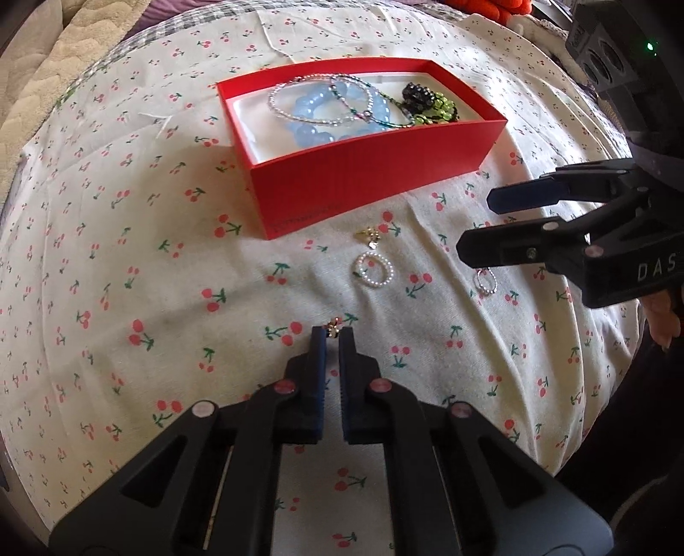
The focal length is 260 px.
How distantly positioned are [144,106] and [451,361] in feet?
1.064

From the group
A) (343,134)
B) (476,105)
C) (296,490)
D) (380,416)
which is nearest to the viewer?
(380,416)

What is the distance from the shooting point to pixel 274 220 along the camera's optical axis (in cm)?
13.1

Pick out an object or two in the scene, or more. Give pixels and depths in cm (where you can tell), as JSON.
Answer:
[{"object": "open box", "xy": [376, 170], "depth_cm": 13.1}, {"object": "blue bead bracelet", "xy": [316, 115]}, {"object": "thin silver ring", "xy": [485, 282]}, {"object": "pearl ring", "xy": [373, 269]}, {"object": "cherry-print cloth", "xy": [128, 256], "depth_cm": 12.4}, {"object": "gold charm", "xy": [370, 238], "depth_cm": 15.2}]

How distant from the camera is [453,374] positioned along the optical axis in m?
0.122

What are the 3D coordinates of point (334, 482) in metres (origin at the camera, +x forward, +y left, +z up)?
(0.095, -0.002, -0.101)

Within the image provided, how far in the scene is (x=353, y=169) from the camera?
0.400 feet

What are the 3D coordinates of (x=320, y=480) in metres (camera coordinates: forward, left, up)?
(0.095, 0.005, -0.099)

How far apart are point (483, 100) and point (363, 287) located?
16.7 cm

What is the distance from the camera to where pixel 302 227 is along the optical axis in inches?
5.87

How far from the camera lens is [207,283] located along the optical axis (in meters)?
0.122

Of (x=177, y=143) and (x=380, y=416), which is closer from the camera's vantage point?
(x=380, y=416)

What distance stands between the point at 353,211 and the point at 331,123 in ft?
0.178

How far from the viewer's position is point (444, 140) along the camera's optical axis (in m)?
0.130

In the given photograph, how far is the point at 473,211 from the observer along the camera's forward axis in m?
0.170

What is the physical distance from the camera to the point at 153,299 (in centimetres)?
11.2

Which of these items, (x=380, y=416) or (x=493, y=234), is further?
(x=493, y=234)

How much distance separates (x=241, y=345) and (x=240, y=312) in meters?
0.016
